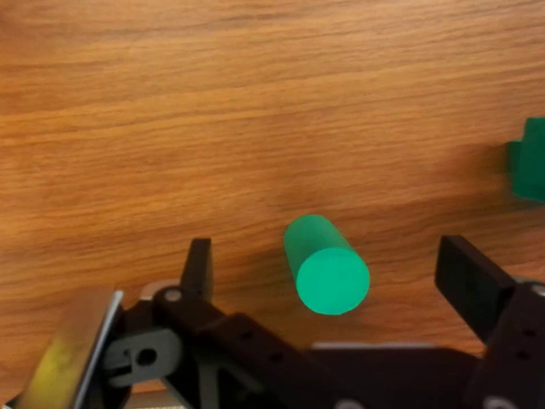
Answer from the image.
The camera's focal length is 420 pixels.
Query: Relative to the camera, is the point at 544,176 farther off than the point at 38,178? Answer yes or no.
Result: no
Query: Relative to the camera, is the point at 451,77 farther off than the upright green cylinder at pixel 334,280? Answer yes or no.
Result: yes
Query: How far from the camera would you say the point at 234,272 is? No need to be exact.
Result: 23 centimetres
Query: Quick one: depth of the point at 447,73? No need to be exact.
Result: 22 centimetres
Query: Estimate how far from the lens the point at 448,170 is. No need to be exact.
Result: 22 centimetres
Query: How far is the upright green cylinder at pixel 334,280 away from the point at 447,73? No need to be exact.
Result: 12 centimetres
Query: distance from camera to the point at 55,134? No need to be exact.
Result: 21 centimetres
